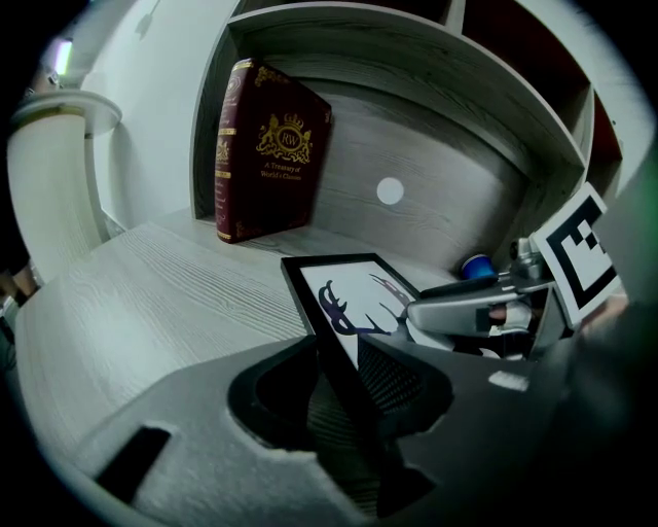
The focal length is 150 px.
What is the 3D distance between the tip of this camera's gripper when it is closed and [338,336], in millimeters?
10

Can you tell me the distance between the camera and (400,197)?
26.4 centimetres

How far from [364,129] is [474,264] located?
0.34 metres

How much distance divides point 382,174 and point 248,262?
26.1 centimetres

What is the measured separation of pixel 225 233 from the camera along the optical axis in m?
0.18

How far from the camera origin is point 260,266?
16.9cm

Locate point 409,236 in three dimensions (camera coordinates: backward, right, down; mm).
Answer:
(-295, 159, -52)

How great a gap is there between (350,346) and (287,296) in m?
0.07

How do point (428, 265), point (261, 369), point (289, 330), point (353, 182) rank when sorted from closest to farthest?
point (261, 369)
point (289, 330)
point (353, 182)
point (428, 265)

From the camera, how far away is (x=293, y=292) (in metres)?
0.14

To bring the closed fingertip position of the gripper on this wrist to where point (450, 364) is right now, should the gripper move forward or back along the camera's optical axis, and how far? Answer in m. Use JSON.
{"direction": "back", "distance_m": 0.063}

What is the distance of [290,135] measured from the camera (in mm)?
172

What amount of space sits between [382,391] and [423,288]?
0.20 meters

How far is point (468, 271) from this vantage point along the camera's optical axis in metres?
0.27

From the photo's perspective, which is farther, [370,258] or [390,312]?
[370,258]

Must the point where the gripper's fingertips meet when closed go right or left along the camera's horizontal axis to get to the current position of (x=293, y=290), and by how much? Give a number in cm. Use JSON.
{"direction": "left", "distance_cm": 4.5}

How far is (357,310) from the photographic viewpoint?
14.1cm

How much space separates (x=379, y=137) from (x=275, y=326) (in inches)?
12.38

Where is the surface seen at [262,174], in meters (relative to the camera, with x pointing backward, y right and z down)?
(-0.175, -0.089, -0.113)

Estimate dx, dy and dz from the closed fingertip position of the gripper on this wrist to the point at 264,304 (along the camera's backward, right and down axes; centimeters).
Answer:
(-2.0, -6.8, -1.6)

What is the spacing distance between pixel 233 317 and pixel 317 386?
8.3 cm

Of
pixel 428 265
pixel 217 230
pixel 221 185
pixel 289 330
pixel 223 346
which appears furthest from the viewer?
pixel 428 265

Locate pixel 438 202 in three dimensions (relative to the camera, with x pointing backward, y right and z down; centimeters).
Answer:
(-25.2, 20.3, -11.4)

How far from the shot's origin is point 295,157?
0.20 m

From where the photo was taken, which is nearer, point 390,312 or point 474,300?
point 474,300

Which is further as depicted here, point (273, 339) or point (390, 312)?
point (390, 312)

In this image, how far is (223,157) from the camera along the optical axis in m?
0.13
